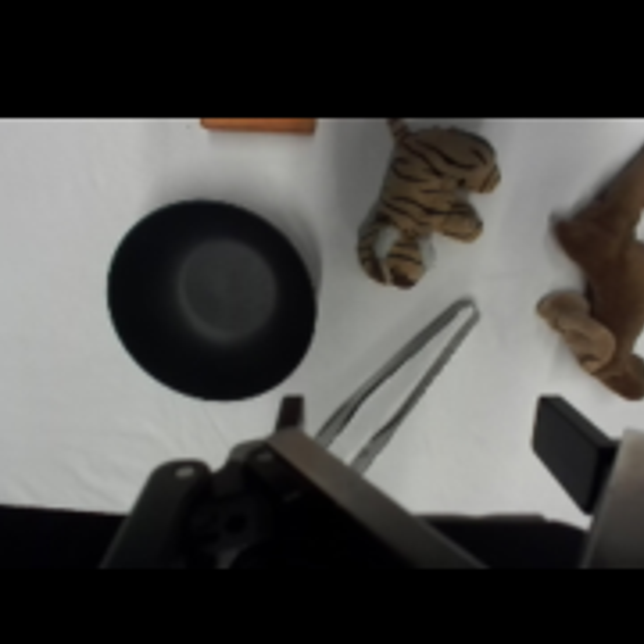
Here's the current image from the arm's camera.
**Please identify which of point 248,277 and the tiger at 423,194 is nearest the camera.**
the tiger at 423,194

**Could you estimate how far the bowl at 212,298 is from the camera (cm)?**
43.7 cm

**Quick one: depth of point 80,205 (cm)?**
41.4 cm

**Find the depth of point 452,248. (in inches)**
16.4 in

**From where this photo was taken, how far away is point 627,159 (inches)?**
15.2 in

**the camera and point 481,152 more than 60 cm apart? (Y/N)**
N

